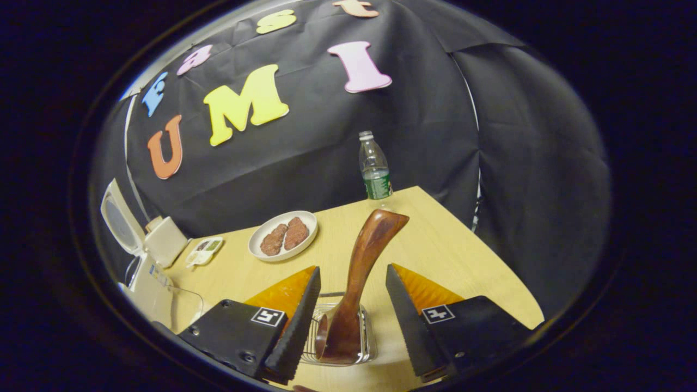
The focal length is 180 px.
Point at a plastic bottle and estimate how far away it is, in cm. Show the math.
Location: (371, 157)
Opposite edges: (361, 174), (388, 167)
Size in the image = √((388 − 361)² + (174 − 167)²) = 28 px
Physical size ≈ 6.2 cm
Distance from the camera = focal length × physical size ÷ size in the image = 180 × 6.2 ÷ 28 = 39.9 cm
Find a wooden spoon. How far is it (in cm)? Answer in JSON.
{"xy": [385, 222], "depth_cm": 11.3}
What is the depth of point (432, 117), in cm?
54.3
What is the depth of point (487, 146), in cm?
53.3
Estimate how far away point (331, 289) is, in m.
0.257
